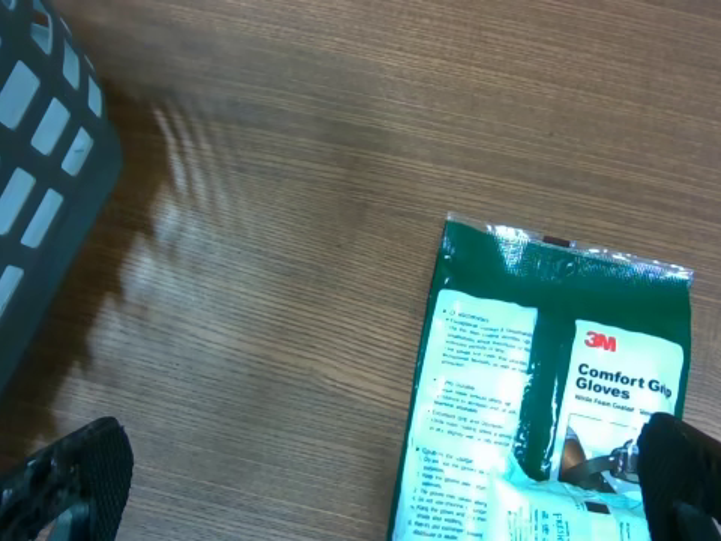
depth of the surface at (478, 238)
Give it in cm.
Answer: roughly 26.5 centimetres
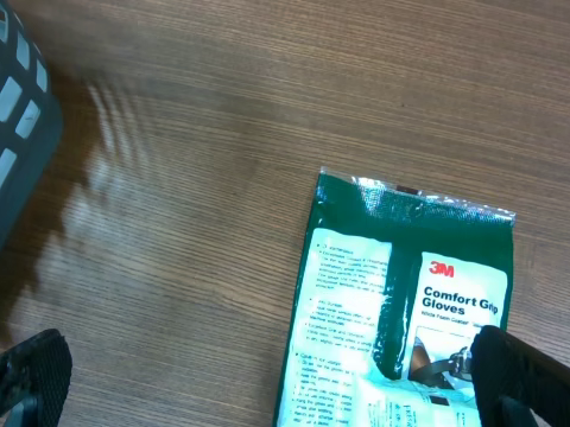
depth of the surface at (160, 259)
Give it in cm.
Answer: roughly 25.5 centimetres
